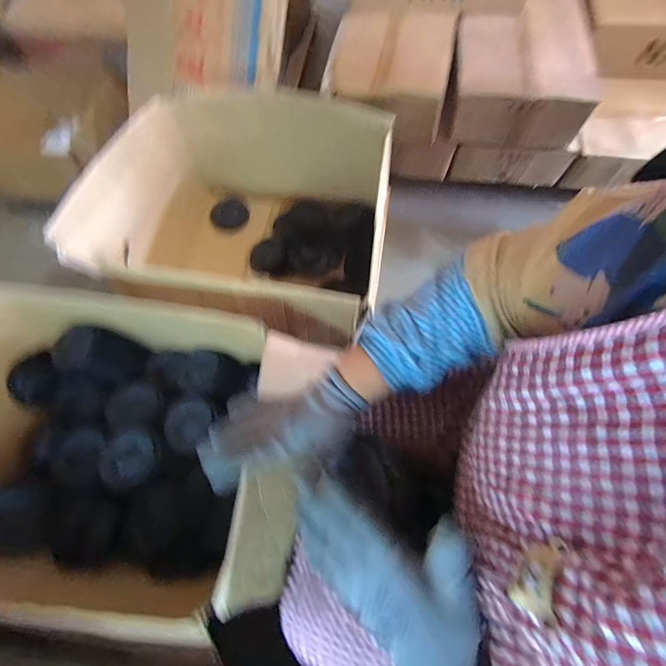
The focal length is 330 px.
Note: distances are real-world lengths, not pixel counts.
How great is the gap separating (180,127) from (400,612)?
1069 millimetres

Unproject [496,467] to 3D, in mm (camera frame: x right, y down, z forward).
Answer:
(125, 103, 257)

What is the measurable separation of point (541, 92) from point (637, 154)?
0.462 m

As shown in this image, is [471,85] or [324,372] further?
[471,85]

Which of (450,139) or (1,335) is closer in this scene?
(1,335)

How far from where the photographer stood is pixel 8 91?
59.80 inches

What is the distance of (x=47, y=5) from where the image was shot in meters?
1.363

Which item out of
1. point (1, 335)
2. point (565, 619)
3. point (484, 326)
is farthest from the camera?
point (1, 335)

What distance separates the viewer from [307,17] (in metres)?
1.776

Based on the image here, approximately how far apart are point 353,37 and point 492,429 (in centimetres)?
151.8

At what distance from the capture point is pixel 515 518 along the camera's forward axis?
23.9cm

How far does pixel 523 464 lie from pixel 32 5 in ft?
7.321

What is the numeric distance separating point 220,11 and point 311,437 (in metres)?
1.177

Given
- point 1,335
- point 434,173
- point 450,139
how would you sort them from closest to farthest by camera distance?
point 1,335 < point 450,139 < point 434,173

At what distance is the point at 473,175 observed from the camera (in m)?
1.407

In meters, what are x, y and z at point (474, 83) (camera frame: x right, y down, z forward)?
(0.574, -1.012, 1.355)

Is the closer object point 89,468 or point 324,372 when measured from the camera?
point 324,372

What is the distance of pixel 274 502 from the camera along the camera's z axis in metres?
0.561

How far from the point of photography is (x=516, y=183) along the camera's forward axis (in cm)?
141.5

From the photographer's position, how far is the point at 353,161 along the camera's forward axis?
0.921 meters

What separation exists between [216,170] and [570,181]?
4.518 feet

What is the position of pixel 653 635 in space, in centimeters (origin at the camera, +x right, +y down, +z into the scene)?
(13.6, 12.9, 14.2)

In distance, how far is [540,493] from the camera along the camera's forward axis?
223mm
